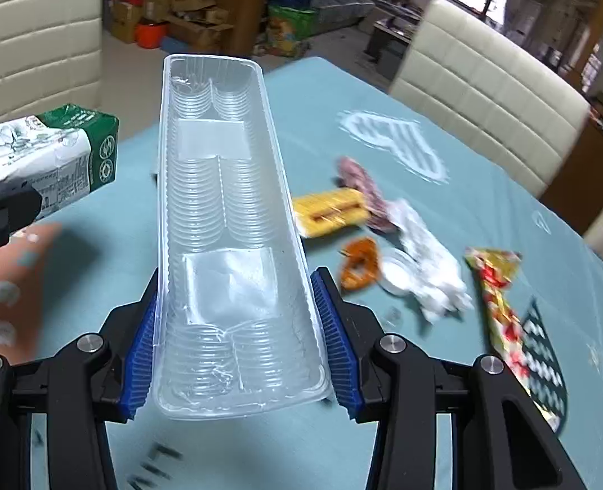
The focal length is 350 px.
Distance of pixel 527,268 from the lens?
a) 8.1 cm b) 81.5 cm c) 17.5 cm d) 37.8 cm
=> d
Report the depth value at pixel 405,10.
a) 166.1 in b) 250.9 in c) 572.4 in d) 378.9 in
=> a
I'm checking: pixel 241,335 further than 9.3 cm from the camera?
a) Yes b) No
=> a
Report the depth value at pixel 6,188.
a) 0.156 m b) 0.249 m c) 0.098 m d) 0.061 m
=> c
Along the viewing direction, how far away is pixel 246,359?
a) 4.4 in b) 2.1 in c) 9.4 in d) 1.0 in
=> a
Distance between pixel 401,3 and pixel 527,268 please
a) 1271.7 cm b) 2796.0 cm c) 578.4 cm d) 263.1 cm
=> c
